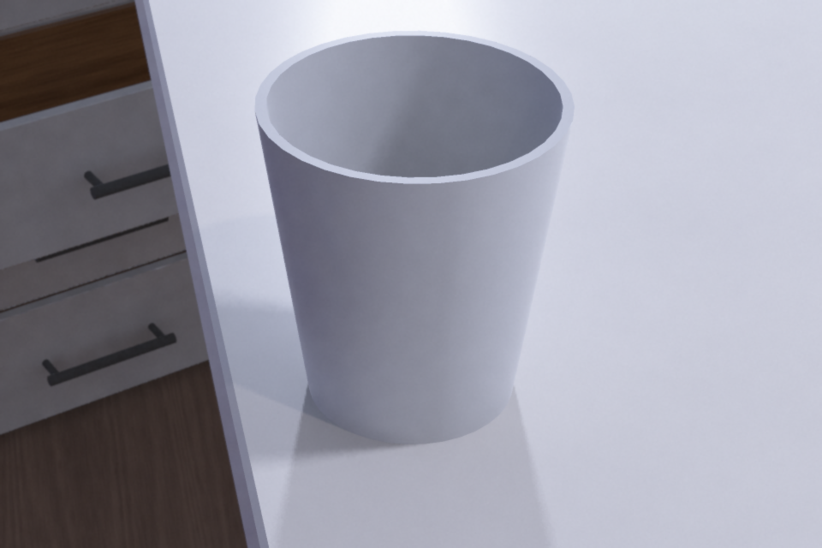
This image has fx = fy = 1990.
Q: Give the depth of the cup @ (413, 250) relative to the camera.
A: I'd say 49.9 centimeters.
Q: Give the depth of the point at (367, 166) relative to the camera.
A: I'd say 56.6 centimeters.
Q: Give the depth of the point at (36, 459) relative to the camera.
A: I'd say 193.6 centimeters.
Q: Give the depth of the point at (274, 65) relative to the camera.
A: I'd say 73.1 centimeters.
Q: Give the depth of the point at (123, 124) relative to the camera.
A: I'd say 168.1 centimeters.
Q: Give the depth of the point at (505, 50) relative to the camera.
A: I'd say 54.4 centimeters.
